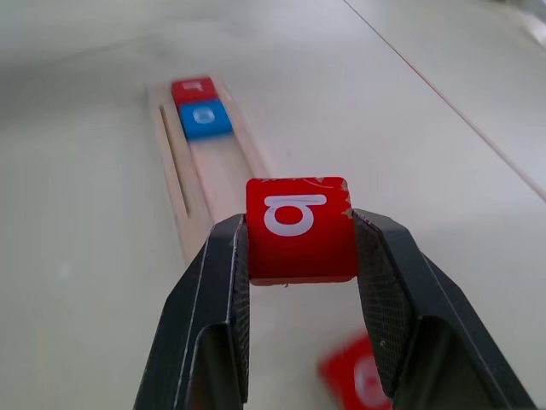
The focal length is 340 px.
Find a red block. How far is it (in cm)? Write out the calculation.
Location: (300, 224)
Edges: (298, 179), (303, 282)
Span in the image = √((303 - 298)² + (282 - 179)²) = 103 px
Real span ≈ 3.2 cm
Distance from the camera = focal length · real span / span in the image = 340 · 3.2 / 103 = 10.6 cm
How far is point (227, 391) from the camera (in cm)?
6.4
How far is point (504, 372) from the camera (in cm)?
5.4
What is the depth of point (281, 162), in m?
0.22
